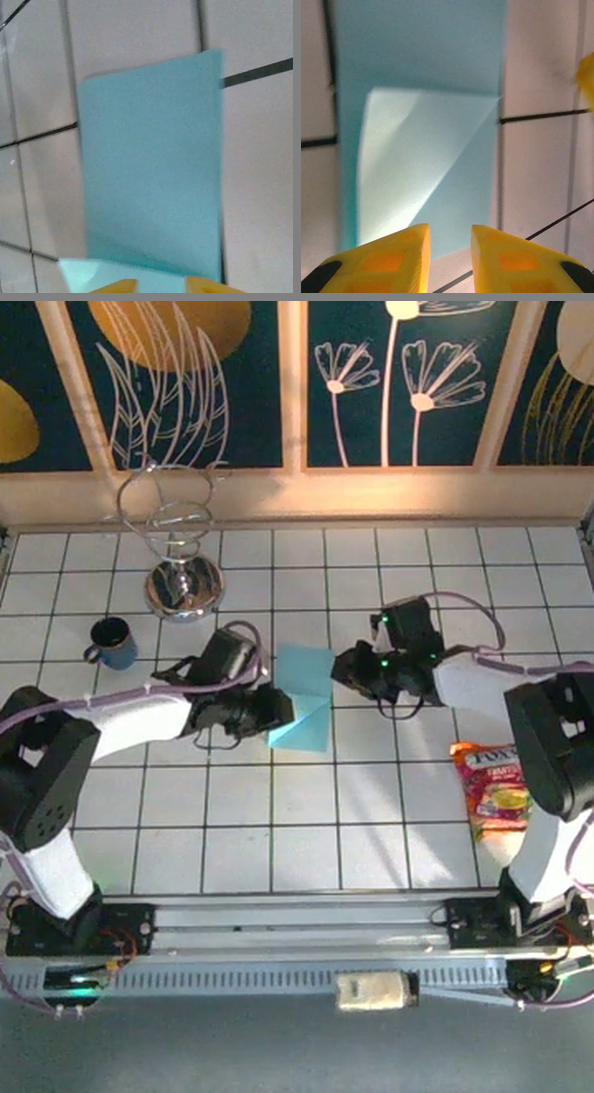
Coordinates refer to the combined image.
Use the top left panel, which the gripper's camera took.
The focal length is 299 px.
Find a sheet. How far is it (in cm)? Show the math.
Position in the image: (154, 166)
Opposite edges: (150, 65), (151, 268)
Apparent size = sqrt((151 - 150)**2 + (268 - 65)**2) = 203 px
Physical size ~ 10.6 cm
Distance from the camera = focal length * physical size / apparent size = 299 * 10.6 / 203 = 15.6 cm
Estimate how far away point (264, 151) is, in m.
0.112
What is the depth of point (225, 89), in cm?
12.0
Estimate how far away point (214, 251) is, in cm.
13.4
